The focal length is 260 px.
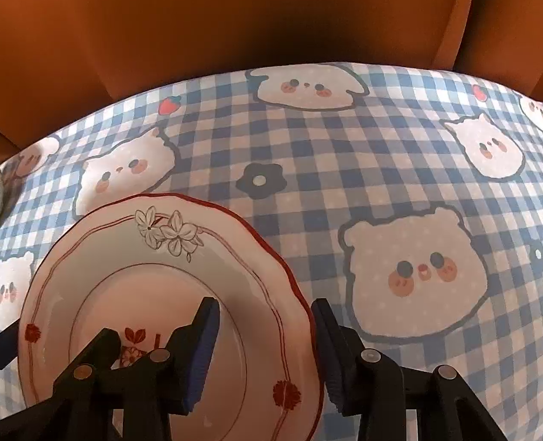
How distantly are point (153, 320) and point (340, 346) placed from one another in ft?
0.313

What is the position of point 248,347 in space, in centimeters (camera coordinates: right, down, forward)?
(-1.0, 5.6, 10.6)

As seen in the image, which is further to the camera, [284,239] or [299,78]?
[299,78]

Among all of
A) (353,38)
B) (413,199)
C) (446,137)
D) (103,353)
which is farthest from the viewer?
(353,38)

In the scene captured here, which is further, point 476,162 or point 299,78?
point 299,78

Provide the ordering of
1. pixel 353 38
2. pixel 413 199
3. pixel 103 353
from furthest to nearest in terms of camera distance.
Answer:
pixel 353 38 → pixel 413 199 → pixel 103 353

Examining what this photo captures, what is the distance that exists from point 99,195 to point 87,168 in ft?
0.156

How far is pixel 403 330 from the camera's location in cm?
11.8

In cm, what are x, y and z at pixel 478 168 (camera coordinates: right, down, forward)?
(17.0, -4.6, 16.5)

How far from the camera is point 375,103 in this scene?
0.203 m

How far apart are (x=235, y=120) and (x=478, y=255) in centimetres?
20.4

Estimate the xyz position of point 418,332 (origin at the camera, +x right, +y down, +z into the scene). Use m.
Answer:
(0.079, 0.058, 0.116)

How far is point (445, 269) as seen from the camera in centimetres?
13.1

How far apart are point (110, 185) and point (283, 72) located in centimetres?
18.2

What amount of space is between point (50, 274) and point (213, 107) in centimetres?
18.3

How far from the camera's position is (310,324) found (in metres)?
0.094

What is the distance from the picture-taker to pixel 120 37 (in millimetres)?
176

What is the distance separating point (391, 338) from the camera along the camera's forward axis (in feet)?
0.382

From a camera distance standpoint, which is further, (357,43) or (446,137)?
(357,43)

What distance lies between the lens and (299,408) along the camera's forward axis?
0.260 feet

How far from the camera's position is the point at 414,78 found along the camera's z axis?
0.206 meters

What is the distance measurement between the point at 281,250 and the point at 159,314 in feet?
0.245

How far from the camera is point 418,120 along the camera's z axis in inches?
7.56
